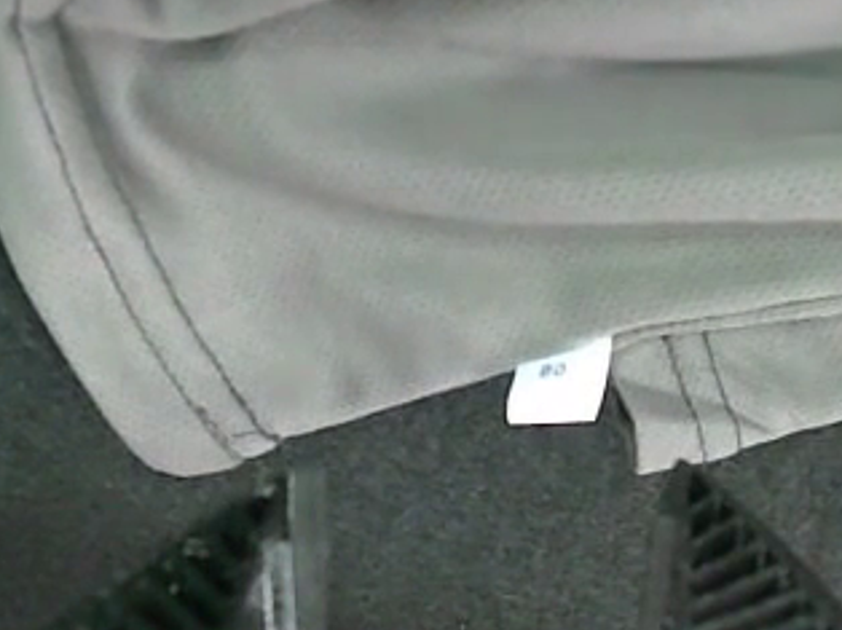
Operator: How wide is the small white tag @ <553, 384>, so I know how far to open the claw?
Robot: Around 1.4cm, I'd say.
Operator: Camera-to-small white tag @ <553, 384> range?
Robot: About 19.3cm from the camera.
